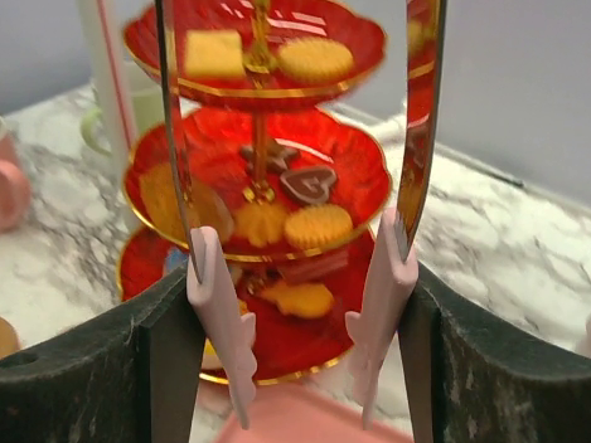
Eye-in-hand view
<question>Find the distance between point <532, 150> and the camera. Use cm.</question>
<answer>59.4</answer>
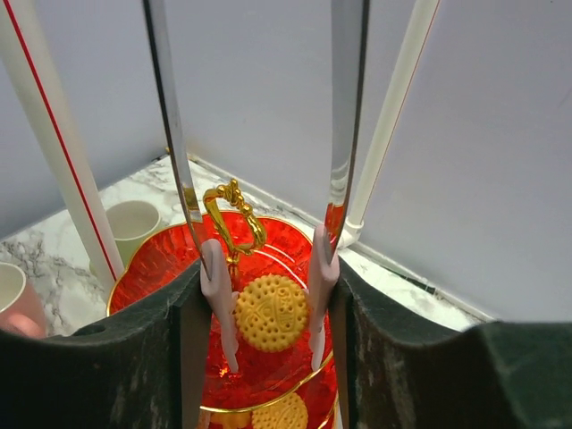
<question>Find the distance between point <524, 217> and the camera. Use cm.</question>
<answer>45.3</answer>
